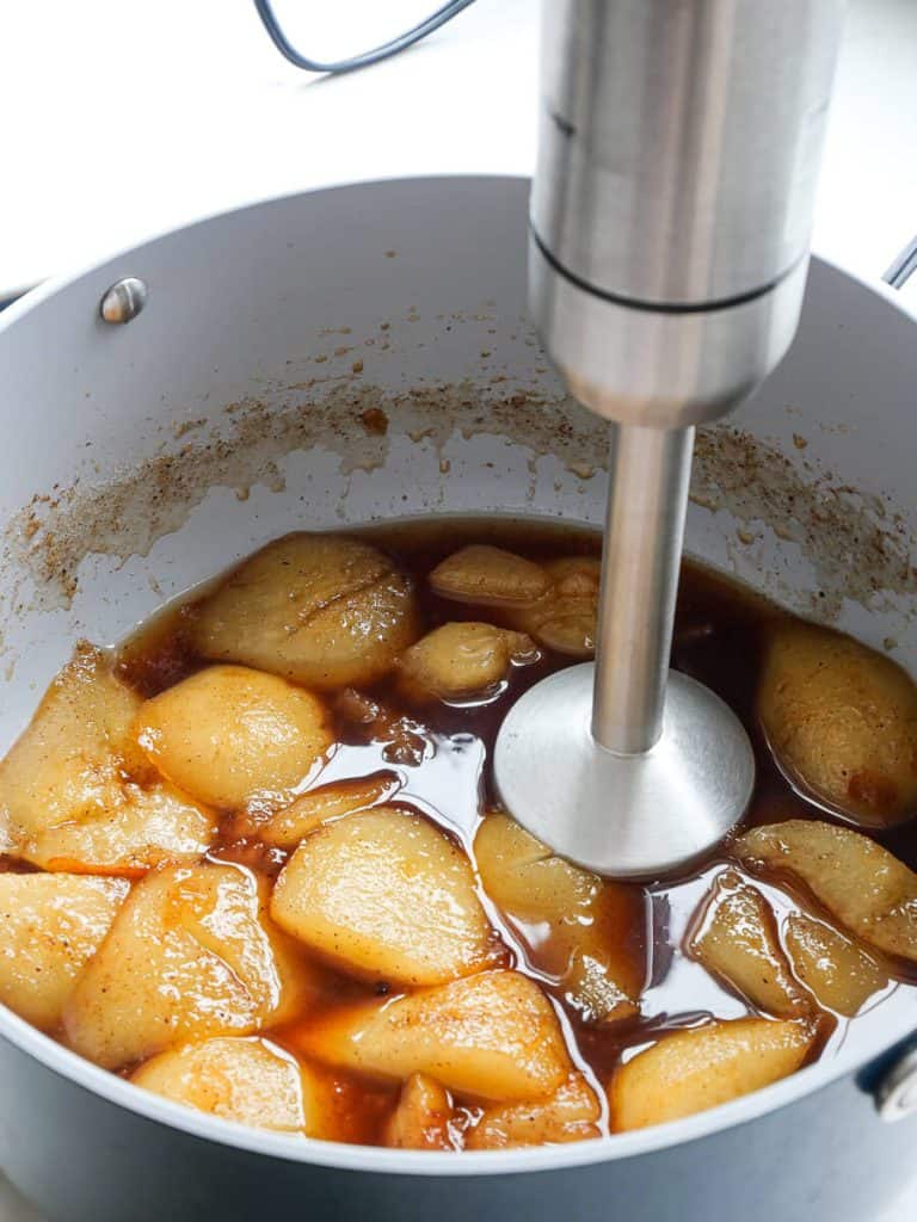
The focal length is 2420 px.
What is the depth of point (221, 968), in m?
0.674
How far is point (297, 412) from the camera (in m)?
0.819
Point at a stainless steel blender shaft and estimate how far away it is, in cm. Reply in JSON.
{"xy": [639, 581], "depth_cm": 62.3}
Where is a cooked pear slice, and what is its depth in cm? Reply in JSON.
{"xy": [453, 1037], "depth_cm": 64.5}
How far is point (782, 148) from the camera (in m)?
0.500
